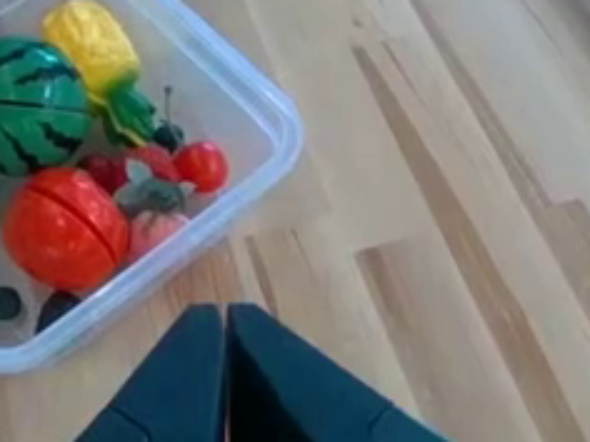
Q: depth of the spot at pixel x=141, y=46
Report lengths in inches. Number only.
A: 17.0
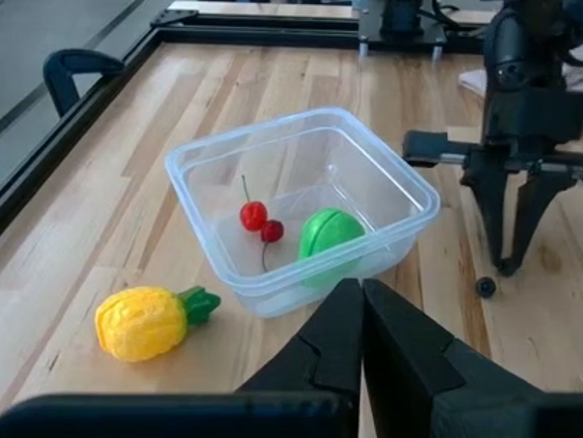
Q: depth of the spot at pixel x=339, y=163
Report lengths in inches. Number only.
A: 17.7
